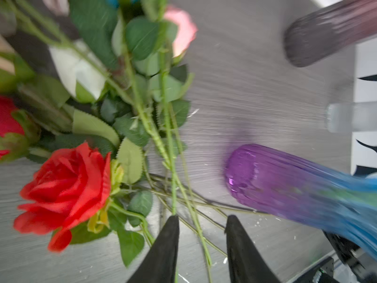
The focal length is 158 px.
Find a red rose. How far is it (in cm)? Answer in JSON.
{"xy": [67, 191], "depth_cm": 11.4}
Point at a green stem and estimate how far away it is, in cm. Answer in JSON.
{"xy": [205, 244], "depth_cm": 27.8}
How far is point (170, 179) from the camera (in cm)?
24.6
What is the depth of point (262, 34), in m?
0.341
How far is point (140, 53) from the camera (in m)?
0.155
